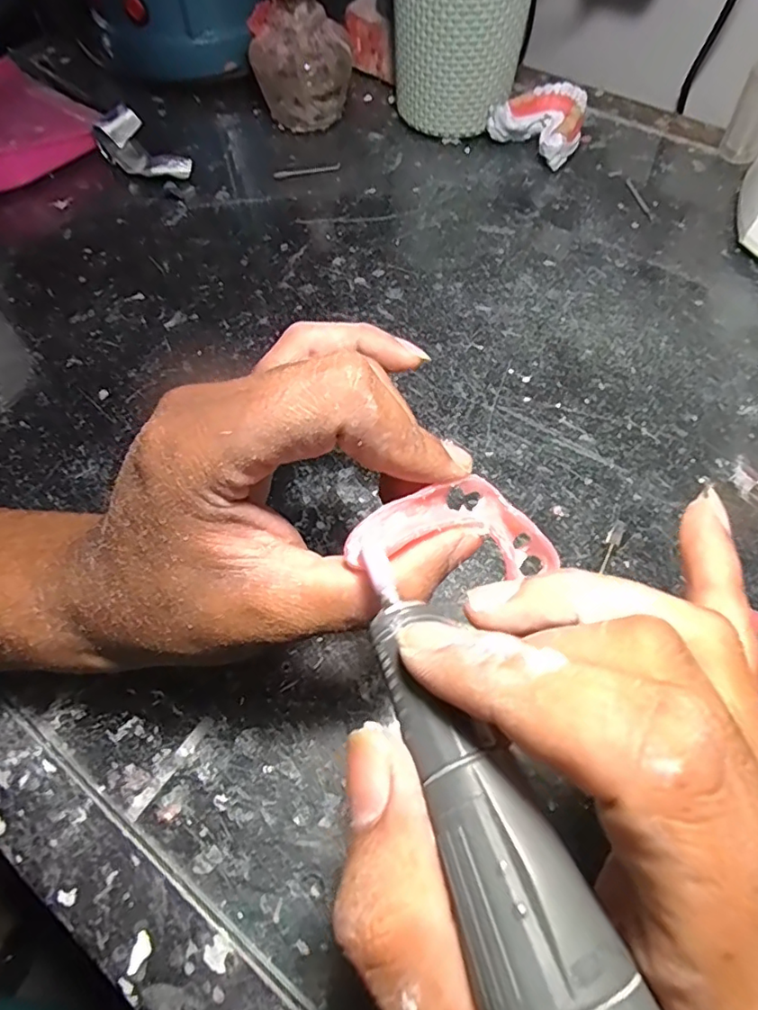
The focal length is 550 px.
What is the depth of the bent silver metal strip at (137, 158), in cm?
40.1
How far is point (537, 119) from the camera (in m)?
0.389
